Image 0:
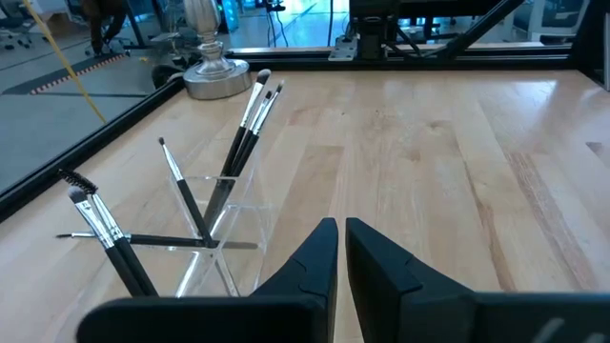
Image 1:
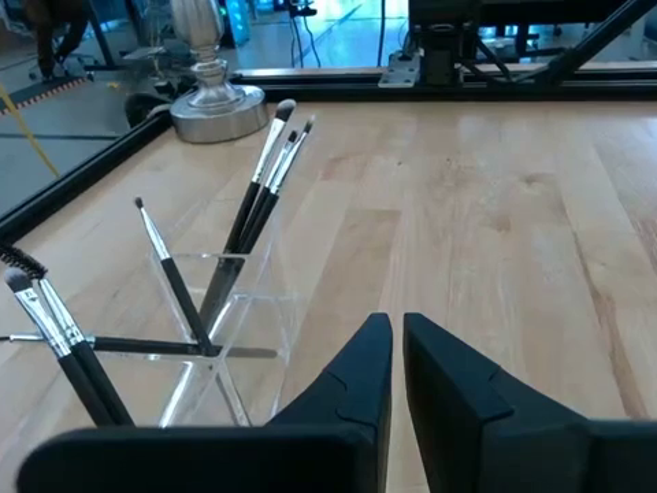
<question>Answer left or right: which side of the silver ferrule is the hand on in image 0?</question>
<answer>right</answer>
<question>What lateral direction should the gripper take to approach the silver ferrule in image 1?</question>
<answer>left</answer>
